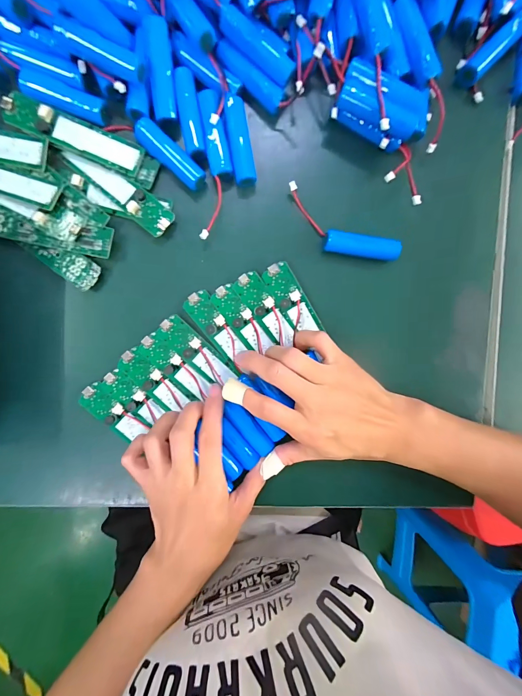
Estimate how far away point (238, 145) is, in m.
0.258
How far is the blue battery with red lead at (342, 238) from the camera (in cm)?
27.8
